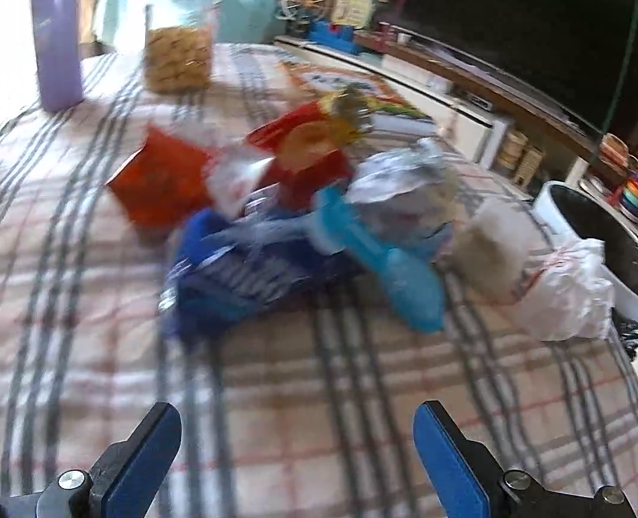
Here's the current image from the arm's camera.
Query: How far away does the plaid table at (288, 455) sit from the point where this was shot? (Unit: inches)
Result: Approx. 5.4in
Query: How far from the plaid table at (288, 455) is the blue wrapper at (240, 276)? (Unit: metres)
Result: Approx. 0.079m
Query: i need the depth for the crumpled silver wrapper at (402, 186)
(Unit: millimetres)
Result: Approx. 197mm
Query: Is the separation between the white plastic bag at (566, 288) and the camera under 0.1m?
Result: No
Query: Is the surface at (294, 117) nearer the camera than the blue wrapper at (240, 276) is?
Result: No
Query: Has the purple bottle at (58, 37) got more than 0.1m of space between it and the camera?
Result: Yes
